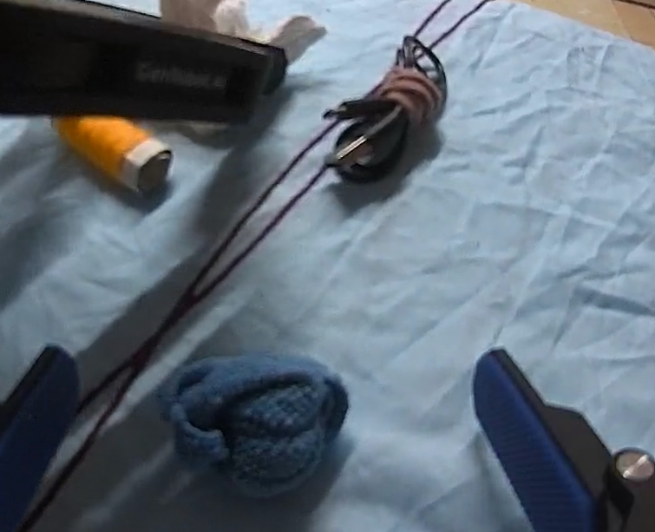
Looking at this photo, what's the depth of the spot at pixel [487, 530]?
=> I'd say 113 millimeters.
camera to the spot at pixel [504, 285] distance pls
=> Its depth is about 151 millimeters.
How much distance separates the camera from the spot at pixel [410, 196]?
=> About 170 millimeters from the camera.
